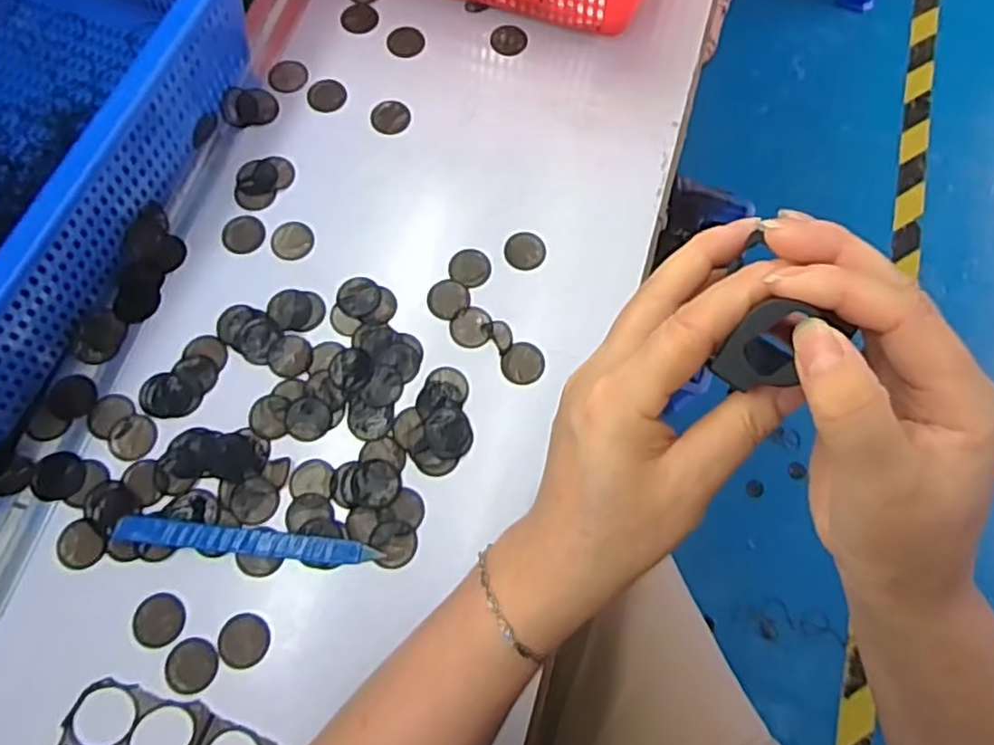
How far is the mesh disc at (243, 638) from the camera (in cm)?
39.6
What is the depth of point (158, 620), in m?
0.39
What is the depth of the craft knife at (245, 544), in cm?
41.0
